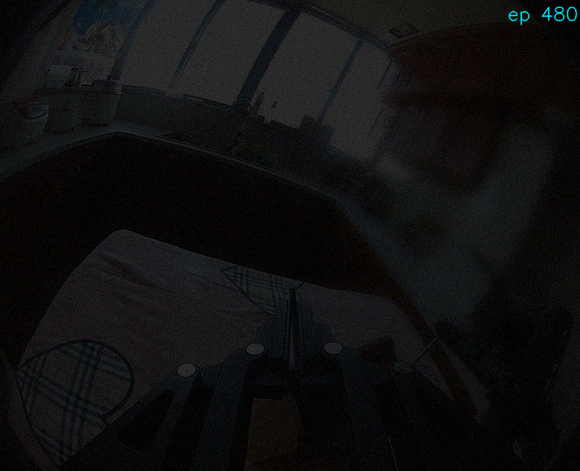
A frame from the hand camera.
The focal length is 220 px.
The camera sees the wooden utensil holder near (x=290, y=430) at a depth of 0.12 meters.
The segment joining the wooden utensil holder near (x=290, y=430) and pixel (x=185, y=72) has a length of 2.20 meters.
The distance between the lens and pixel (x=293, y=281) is 0.51 meters.
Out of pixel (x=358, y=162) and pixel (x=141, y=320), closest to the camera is pixel (x=141, y=320).
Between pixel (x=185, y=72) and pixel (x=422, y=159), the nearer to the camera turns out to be pixel (x=422, y=159).
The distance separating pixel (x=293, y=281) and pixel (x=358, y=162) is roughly 1.67 meters.
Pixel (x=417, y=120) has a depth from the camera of 1.11 meters.
